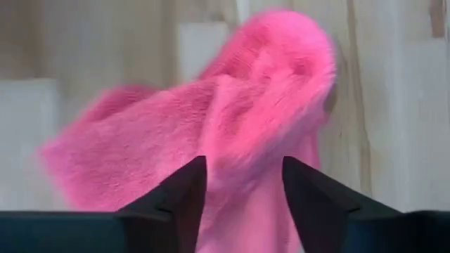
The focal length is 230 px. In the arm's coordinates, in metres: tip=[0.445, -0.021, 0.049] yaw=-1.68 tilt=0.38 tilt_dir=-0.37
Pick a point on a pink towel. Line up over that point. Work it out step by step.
Pink towel: at (242, 117)
Where the gripper would land: (240, 162)
Error right in the image ≈ 0.003 m
Error up in the image ≈ 0.027 m
Image right, in the arm's axes = (cos(yaw), sin(yaw)) = (cos(-1.68), sin(-1.68)) = (-0.109, -0.994)
Image up, in the arm's axes = (-sin(yaw), cos(yaw)) = (0.994, -0.109)
Move = error right · image right + error up · image up = 0.003 · (-0.109, -0.994) + 0.027 · (0.994, -0.109) = (0.027, -0.006) m
Target = tip + move = (0.445, -0.021) + (0.027, -0.006) = (0.472, -0.027) m
Length of the move = √(0.027² + (-0.006)²) = 0.028 m
Already lined up (within 0.02 m)? 0.028 ≥ 0.02, so no
